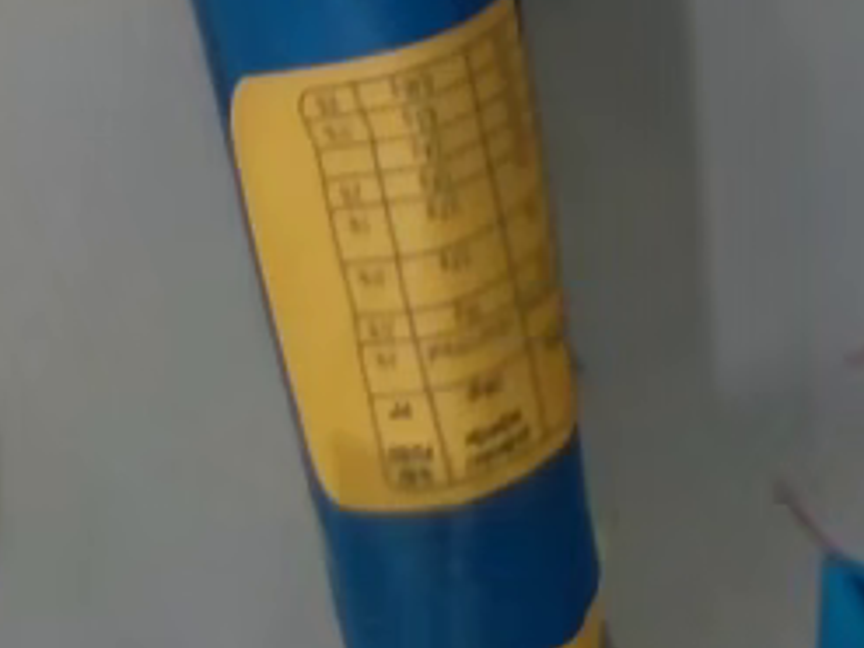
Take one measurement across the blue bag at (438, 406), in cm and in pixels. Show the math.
Actual size: about 3.1 cm
Edge pixels: (301, 431), (576, 382)
Size in the image = sqrt((576 - 301)^2 + (431 - 382)^2) = 279 px
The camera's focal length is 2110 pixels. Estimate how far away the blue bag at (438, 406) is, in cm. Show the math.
Depth = focal length * actual size / size in the image = 2110 * 3.1 / 279 = 23.4 cm
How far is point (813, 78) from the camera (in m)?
0.247
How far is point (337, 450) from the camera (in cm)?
23.6
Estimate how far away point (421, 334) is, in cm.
22.5
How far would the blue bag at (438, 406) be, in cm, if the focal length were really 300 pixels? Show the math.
Depth = focal length * actual size / size in the image = 300 * 3.1 / 279 = 3.3 cm
